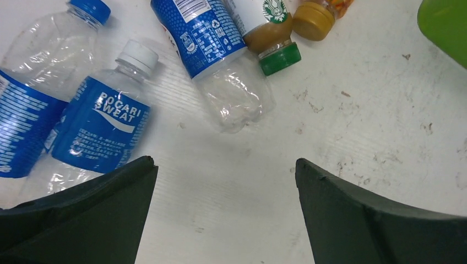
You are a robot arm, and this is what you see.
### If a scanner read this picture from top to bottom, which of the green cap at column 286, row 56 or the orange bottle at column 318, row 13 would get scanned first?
the orange bottle

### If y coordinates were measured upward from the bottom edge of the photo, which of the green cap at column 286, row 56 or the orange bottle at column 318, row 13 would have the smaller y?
the green cap

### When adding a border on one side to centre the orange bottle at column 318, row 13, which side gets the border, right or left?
right

